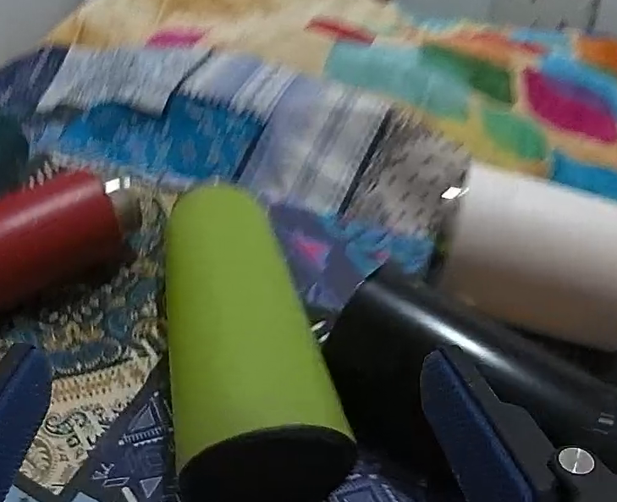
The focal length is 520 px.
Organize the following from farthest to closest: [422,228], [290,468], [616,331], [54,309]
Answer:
[422,228] → [54,309] → [616,331] → [290,468]

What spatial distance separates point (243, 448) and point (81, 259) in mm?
166

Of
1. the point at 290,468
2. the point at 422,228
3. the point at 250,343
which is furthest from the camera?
the point at 422,228

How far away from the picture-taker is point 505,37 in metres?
0.828

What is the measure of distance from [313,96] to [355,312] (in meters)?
0.385

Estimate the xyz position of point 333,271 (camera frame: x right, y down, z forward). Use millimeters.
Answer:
(15, 13, 324)

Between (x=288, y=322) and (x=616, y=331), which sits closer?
(x=288, y=322)

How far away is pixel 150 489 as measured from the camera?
7.62 inches

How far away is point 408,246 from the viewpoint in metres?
0.351

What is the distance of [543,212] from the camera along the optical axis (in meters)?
0.253

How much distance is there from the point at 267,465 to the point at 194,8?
0.774 metres

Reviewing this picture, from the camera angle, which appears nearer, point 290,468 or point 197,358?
point 290,468

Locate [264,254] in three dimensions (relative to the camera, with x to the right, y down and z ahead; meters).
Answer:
(-0.020, 0.002, 0.240)

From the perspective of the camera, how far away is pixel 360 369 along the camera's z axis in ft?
0.697

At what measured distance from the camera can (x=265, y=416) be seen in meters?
0.160

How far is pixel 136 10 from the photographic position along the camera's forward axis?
0.737 metres

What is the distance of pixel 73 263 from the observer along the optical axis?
267mm

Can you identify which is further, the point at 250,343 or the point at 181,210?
the point at 181,210

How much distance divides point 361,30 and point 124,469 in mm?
700

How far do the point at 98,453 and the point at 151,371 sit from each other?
52mm

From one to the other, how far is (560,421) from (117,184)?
25.7cm

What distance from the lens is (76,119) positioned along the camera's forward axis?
0.594m

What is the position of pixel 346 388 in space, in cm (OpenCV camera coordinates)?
(1.7, 5.9, 22.1)
